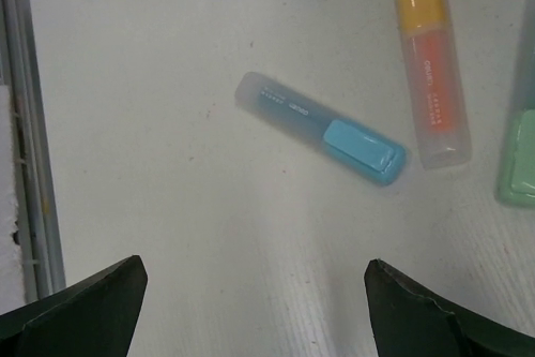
**Question:** Does moving the orange highlighter located at (x=444, y=142) leftward, as the camera sees it, eat into the gap between it and the green highlighter located at (x=530, y=163)?
**Answer:** No.

**Question:** Suppose the blue highlighter located at (x=375, y=157) and the green highlighter located at (x=530, y=163) swapped spots. In the image, which side of the blue highlighter located at (x=375, y=157) would the green highlighter located at (x=530, y=163) then be on: right or left?
**Answer:** Left.

**Question:** If this photo were printed on thin paper and viewed from the front, which side would the orange highlighter located at (x=444, y=142) be on, left or right?
**Answer:** Right.

**Question:** Is the blue highlighter located at (x=375, y=157) lost if only the right half of the frame is kept?
**Answer:** No.

